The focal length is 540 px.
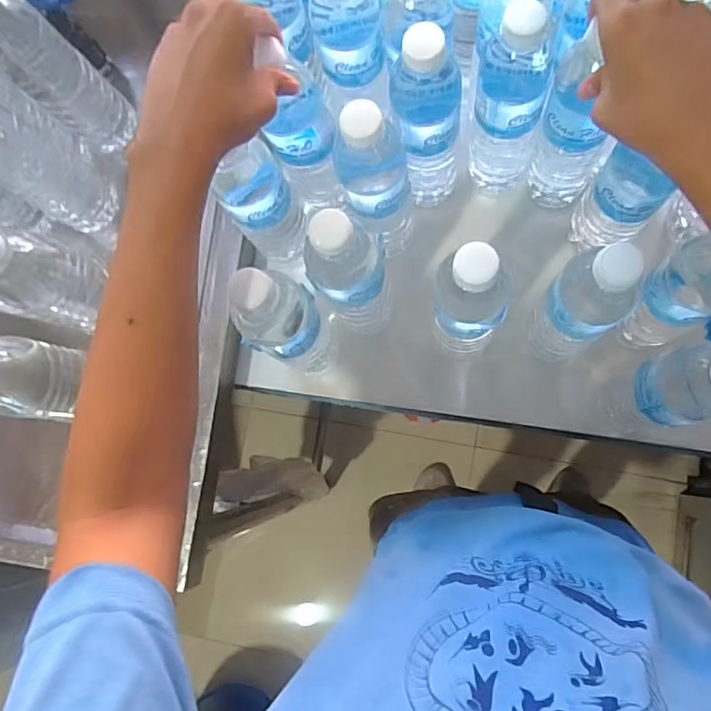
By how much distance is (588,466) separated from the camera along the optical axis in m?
1.364

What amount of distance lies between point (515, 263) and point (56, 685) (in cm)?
52.3

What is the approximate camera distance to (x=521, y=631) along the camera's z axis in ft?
0.982

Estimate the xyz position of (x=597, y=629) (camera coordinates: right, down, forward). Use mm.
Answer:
(148, 167, 310)

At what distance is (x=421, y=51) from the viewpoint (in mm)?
410

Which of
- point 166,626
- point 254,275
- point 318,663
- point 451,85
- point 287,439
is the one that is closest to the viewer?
point 166,626

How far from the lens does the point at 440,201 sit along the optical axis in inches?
23.79

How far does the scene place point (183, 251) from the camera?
1.144 feet

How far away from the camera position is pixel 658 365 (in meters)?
0.400

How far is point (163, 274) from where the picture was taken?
339 mm

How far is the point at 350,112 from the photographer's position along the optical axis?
15.90 inches

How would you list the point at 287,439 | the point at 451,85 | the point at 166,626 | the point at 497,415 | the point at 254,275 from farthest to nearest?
1. the point at 287,439
2. the point at 497,415
3. the point at 451,85
4. the point at 254,275
5. the point at 166,626

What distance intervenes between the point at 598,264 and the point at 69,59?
0.487 m

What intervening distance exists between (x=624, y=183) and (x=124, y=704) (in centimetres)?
47.4

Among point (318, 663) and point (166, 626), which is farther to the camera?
point (318, 663)

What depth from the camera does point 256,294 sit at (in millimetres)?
394

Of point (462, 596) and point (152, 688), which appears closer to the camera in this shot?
point (152, 688)

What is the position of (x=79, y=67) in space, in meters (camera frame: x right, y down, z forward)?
(-0.248, -0.259, 0.526)

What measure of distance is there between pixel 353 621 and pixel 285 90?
0.389 metres

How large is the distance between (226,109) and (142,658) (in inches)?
12.55

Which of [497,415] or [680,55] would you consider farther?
[497,415]

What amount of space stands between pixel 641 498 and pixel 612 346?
1.045 metres

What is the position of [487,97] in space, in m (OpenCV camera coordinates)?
(0.111, -0.211, 0.457)
